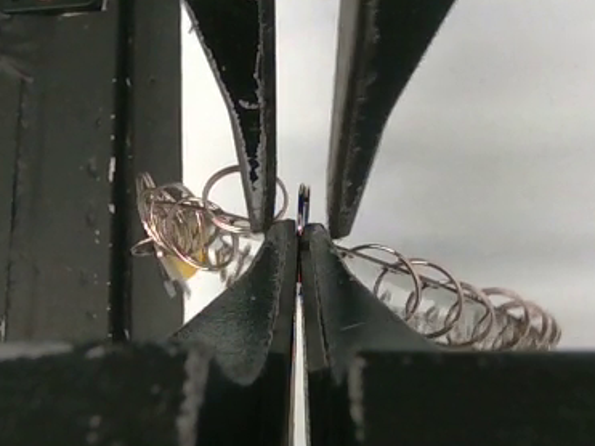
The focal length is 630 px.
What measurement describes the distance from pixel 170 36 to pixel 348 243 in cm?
17.8

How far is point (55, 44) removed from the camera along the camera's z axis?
1.291ft

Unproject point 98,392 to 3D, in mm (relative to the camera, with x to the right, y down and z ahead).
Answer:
(-11, 9, 34)

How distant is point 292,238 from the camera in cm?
13.1

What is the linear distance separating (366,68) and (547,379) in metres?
0.09

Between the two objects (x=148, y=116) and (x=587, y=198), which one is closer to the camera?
(x=587, y=198)

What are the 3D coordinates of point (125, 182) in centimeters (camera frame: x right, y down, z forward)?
(-10.4, -2.5, 38.2)

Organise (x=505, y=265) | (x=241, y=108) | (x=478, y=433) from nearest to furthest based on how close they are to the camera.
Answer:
(x=478, y=433)
(x=241, y=108)
(x=505, y=265)

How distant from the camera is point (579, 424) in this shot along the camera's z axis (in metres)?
0.03

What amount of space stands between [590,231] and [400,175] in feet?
0.38

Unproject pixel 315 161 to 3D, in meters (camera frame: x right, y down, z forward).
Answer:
(0.011, -0.038, 0.377)

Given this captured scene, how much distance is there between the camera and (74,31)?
1.295 feet

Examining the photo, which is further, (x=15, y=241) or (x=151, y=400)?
(x=15, y=241)

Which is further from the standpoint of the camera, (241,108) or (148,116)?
(148,116)

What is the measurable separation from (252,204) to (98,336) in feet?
0.81

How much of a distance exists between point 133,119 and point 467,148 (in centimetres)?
20.7

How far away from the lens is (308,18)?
0.39 metres

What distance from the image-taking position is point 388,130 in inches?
14.90

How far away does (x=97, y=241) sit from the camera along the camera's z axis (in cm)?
37.1

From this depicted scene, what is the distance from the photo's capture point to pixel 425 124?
0.38 meters

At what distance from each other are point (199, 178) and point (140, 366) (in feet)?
1.15

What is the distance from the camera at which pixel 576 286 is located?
35.6 cm

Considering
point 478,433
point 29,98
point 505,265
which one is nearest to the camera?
point 478,433
